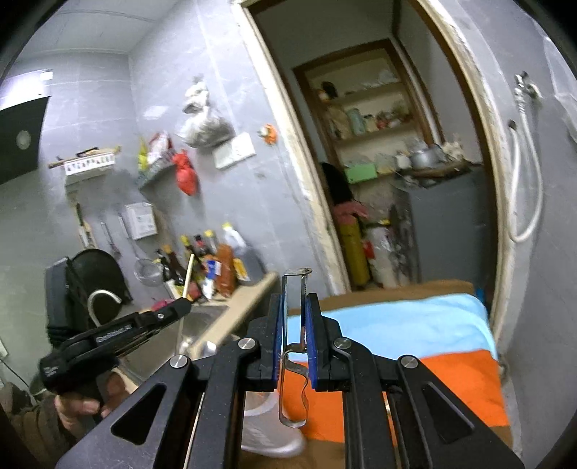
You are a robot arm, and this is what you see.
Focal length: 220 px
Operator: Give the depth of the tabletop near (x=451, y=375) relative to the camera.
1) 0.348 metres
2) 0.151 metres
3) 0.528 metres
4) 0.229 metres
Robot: 4
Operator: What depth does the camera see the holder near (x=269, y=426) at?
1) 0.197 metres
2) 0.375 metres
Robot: 1
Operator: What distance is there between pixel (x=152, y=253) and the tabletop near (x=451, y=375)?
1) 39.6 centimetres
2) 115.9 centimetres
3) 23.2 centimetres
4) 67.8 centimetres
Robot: 2
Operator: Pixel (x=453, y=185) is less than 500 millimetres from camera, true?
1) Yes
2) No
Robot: 2
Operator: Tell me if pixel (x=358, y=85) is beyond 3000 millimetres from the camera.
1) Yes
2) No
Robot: 2
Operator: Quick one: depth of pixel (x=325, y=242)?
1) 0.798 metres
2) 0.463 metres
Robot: 1
